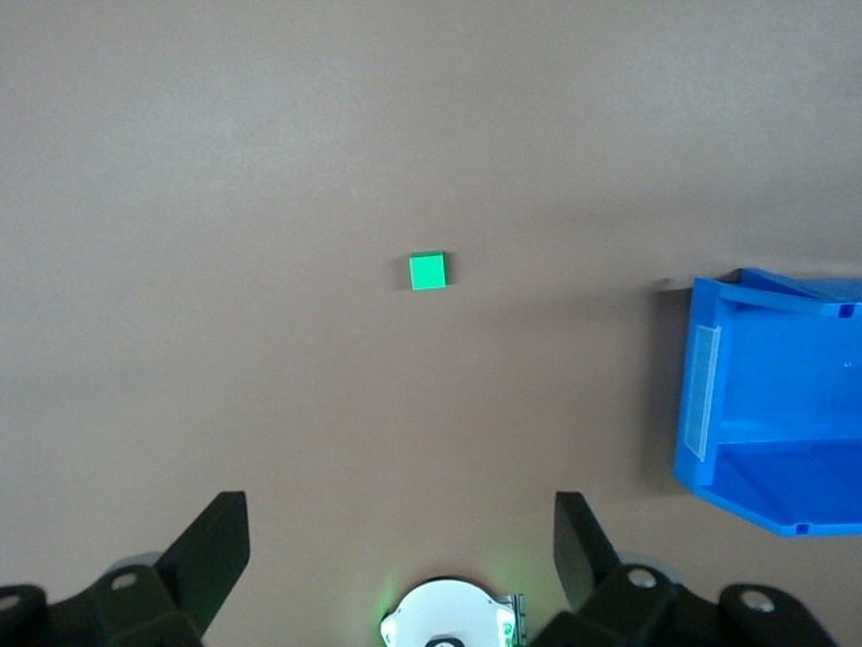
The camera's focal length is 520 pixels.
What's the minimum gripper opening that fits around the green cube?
1.4 inches
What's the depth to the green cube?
21.1 inches
